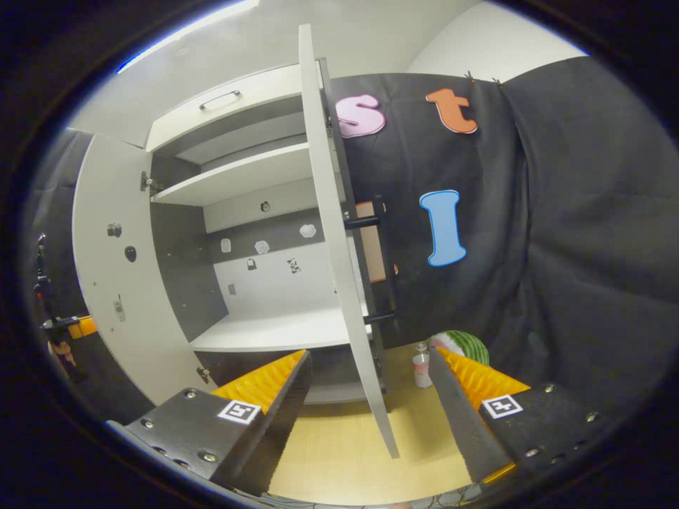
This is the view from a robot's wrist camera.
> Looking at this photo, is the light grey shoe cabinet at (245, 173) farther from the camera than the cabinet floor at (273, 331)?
Nope
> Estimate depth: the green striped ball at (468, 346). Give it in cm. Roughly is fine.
~44 cm
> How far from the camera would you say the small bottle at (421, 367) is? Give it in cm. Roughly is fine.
~49 cm
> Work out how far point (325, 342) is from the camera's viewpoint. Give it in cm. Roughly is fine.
~45 cm
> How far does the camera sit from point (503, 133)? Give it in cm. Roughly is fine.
~54 cm
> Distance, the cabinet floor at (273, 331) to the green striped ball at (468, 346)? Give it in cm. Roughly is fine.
~48 cm
